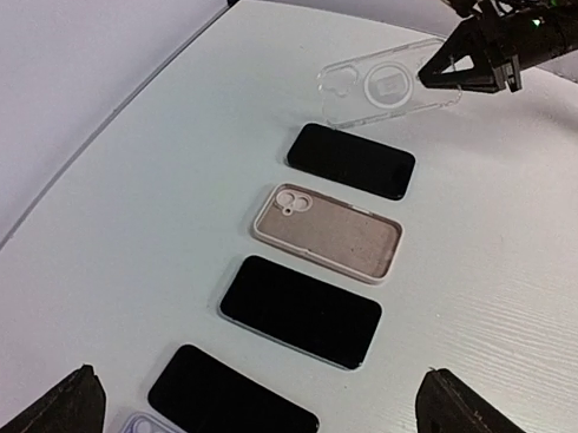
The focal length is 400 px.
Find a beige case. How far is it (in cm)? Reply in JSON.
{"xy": [302, 222], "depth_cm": 42.9}
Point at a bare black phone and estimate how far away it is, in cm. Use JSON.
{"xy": [296, 310], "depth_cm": 36.5}
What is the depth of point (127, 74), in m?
0.61
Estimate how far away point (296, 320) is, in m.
0.36
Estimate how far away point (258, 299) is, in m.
0.38
